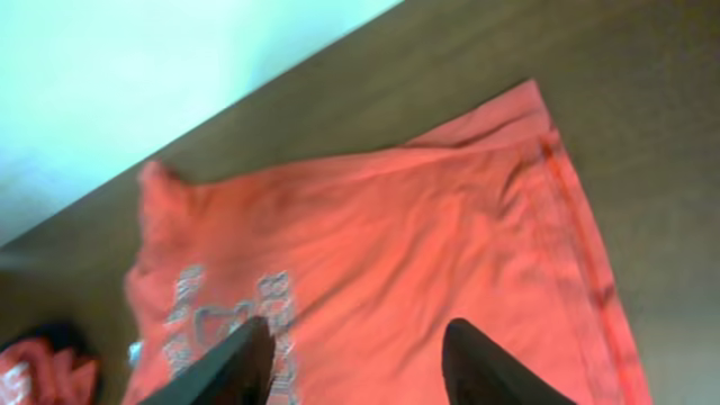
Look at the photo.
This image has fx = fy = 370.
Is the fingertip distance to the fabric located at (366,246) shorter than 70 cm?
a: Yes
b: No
a
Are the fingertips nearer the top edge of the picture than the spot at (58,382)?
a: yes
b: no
a
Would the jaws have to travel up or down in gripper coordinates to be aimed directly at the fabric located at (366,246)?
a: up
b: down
b
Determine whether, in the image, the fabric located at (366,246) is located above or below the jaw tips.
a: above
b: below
a
